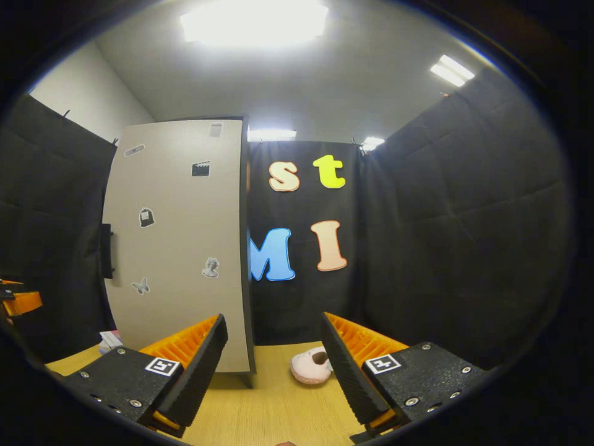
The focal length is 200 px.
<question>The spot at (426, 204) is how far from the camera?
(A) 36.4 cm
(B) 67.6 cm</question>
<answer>(B)</answer>
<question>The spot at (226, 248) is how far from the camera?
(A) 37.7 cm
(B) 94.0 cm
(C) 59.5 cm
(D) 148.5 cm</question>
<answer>(A)</answer>
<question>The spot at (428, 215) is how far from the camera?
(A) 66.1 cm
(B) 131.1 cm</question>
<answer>(A)</answer>
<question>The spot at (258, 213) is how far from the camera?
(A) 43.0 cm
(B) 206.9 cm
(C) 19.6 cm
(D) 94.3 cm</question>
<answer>(D)</answer>
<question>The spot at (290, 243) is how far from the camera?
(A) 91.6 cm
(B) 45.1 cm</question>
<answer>(A)</answer>
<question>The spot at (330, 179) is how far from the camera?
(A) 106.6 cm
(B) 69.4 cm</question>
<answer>(A)</answer>
